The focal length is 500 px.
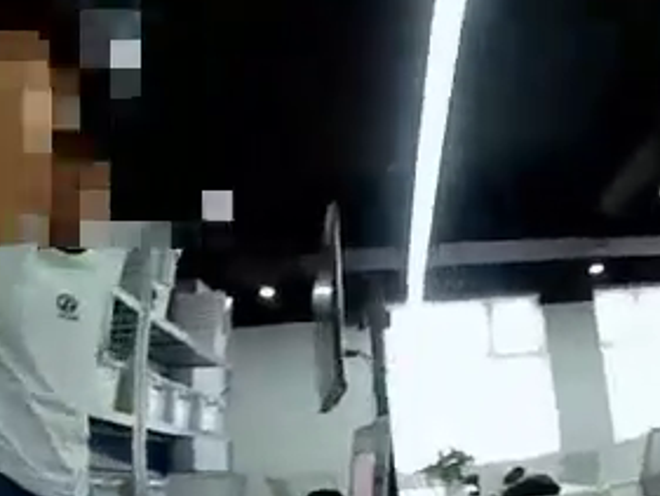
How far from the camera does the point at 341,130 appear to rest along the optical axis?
3050 mm

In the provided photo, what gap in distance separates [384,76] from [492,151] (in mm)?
996

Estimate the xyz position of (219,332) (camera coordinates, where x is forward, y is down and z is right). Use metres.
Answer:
(3.356, 0.550, -0.783)

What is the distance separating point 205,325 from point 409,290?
199.6cm

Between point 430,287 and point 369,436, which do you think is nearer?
point 369,436

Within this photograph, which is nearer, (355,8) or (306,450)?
(355,8)

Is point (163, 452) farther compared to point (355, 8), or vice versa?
point (163, 452)

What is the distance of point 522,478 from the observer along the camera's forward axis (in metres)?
2.217

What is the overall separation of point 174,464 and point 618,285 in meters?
4.648

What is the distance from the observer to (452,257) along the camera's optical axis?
420.1cm

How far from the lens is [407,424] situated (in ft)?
14.362

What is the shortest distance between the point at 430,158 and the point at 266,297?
2.562m

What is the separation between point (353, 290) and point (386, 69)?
8.136ft

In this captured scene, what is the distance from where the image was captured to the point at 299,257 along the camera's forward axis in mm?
4403

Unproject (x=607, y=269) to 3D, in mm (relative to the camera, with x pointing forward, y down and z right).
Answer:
(4660, 180, 2908)

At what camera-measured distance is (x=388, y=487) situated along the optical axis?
0.945 meters

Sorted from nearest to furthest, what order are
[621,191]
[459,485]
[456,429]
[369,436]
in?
[369,436] → [459,485] → [621,191] → [456,429]

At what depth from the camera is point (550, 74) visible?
2503 millimetres

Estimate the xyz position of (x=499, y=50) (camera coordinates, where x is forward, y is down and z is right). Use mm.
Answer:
(2419, -1088, 833)

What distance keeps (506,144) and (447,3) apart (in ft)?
4.664

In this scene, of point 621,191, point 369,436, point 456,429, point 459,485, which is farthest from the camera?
point 456,429

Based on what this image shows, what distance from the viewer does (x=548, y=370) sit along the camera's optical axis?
4390mm

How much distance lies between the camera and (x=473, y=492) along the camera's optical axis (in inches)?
88.27
